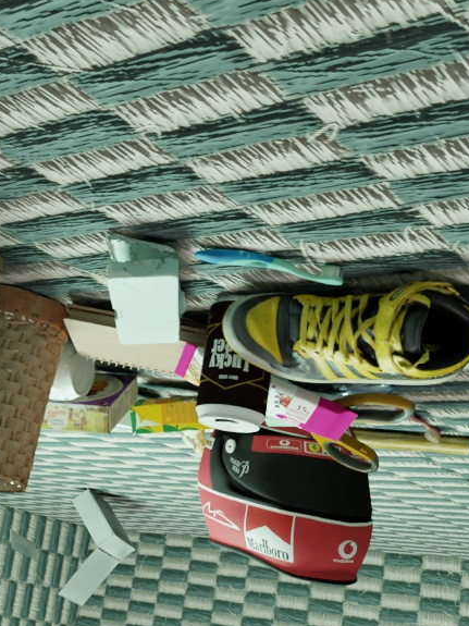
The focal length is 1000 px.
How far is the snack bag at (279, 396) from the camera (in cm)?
108.0
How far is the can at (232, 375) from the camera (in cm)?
101.4
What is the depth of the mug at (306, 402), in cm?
118.9
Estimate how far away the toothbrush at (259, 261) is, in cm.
89.5
